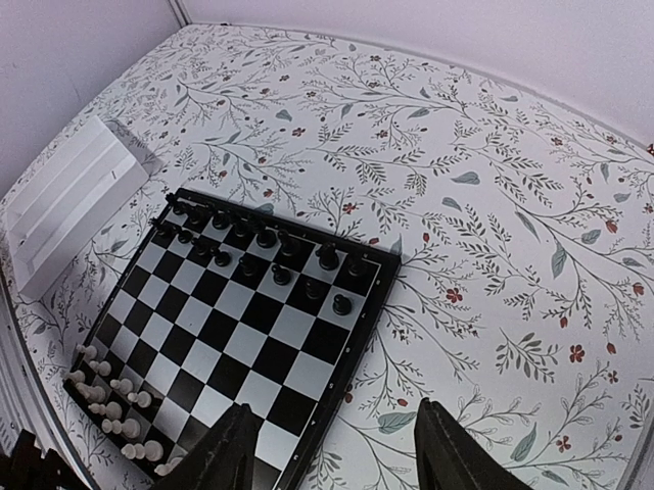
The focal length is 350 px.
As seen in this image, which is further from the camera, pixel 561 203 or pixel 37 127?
pixel 37 127

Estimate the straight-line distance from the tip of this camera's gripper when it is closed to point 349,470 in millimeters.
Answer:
190

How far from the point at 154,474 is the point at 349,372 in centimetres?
20.2

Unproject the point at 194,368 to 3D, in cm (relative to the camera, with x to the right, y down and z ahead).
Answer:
(-11.9, 11.2, 28.2)

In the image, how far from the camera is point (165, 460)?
0.791 ft

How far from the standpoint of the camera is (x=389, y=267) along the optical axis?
298mm

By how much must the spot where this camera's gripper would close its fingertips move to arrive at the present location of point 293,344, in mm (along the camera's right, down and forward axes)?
(-30, 32, 186)

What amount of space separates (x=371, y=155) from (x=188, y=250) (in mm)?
227

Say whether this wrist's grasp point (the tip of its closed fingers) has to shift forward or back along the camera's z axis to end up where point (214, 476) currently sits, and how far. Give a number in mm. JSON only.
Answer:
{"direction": "back", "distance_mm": 30}

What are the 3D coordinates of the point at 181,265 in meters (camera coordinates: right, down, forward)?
(-0.153, 0.024, 0.340)

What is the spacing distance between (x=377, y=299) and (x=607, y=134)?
0.386m

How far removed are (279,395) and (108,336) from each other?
0.673 feet

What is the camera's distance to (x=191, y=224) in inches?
14.40

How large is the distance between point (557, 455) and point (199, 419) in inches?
11.82

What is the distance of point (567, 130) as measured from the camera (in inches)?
14.10

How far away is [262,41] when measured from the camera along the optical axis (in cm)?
59.4

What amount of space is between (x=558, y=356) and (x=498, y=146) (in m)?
0.241

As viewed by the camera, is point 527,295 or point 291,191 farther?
point 291,191

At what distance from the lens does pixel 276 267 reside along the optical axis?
0.989 feet

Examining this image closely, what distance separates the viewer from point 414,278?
0.306m

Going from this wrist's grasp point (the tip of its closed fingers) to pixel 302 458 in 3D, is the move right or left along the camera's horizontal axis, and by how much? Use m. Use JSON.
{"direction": "left", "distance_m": 0.021}

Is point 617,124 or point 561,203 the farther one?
point 617,124

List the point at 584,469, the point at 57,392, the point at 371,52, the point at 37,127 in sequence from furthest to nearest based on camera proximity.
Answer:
the point at 37,127
the point at 371,52
the point at 57,392
the point at 584,469

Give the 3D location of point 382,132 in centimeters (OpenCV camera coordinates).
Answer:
(6.5, -13.3, 40.3)

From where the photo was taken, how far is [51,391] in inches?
12.14

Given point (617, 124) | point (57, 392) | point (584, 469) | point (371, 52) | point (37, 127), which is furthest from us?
point (37, 127)

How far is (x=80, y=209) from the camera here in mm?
451
